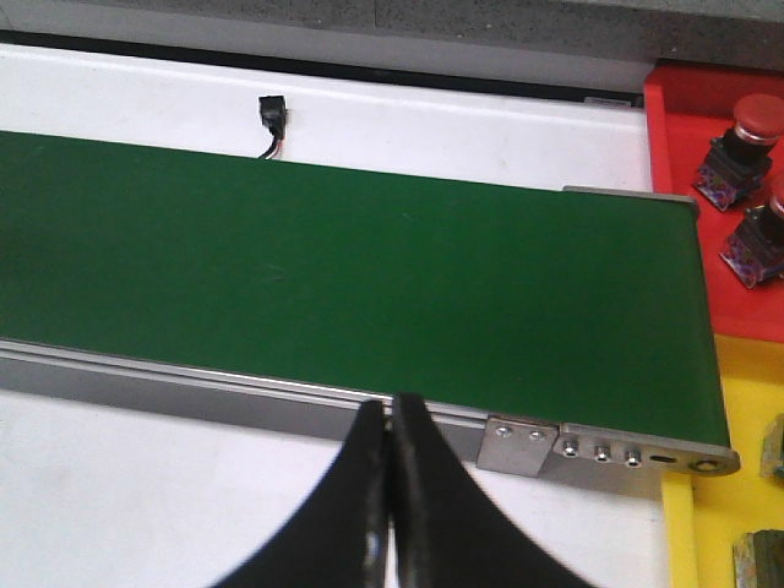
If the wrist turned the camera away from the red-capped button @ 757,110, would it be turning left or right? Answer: left
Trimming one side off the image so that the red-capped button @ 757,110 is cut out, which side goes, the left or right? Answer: right
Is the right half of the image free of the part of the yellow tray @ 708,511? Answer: no
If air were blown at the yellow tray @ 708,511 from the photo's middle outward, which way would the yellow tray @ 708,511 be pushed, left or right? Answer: right
